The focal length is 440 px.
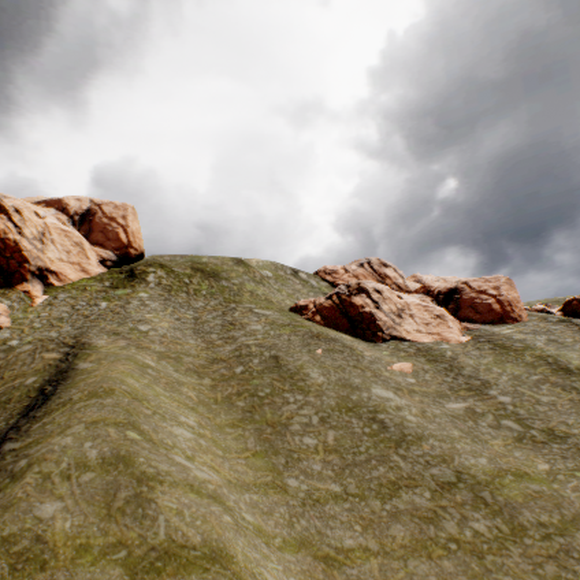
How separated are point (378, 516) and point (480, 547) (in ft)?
13.9

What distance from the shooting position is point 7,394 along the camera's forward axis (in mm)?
27620

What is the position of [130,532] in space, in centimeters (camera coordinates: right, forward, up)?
(-501, 1341, -768)

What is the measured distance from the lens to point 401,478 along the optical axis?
21.0 metres

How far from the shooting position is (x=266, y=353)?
3540 centimetres

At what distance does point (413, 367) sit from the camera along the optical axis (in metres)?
35.5

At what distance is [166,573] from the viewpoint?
12382mm

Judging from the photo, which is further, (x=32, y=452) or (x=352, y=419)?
(x=352, y=419)

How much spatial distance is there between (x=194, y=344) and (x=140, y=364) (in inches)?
374

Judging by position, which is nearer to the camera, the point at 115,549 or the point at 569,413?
the point at 115,549

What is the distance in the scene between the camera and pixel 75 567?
12.1m

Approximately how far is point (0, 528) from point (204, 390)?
54.0ft

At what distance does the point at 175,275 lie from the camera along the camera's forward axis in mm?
53133

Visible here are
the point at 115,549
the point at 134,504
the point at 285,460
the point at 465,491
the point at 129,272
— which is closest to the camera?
the point at 115,549

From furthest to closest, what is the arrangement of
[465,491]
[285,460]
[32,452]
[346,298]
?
[346,298] → [285,460] → [465,491] → [32,452]

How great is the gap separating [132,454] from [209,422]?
8421 millimetres

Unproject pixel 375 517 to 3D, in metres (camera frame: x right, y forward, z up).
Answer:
(3.76, 18.55, -10.05)

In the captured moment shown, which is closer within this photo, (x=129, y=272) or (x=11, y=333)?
(x=11, y=333)

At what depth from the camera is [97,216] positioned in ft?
191

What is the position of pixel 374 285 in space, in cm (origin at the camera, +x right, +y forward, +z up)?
(929, 4813, 34)

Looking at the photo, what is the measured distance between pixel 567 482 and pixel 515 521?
4939 millimetres

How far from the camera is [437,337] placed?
42.2 m

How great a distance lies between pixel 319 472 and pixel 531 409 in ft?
52.3
